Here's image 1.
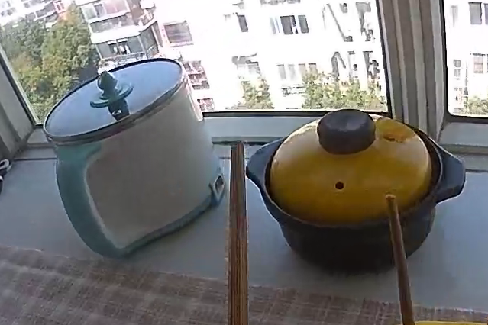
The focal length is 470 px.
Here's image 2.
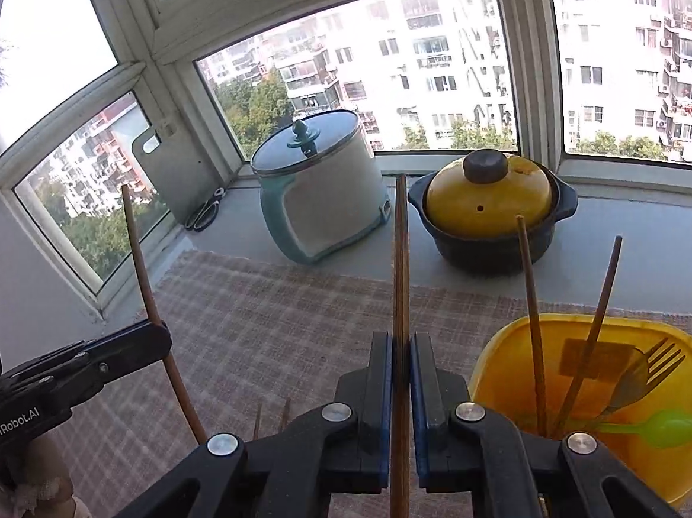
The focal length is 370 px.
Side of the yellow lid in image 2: right.
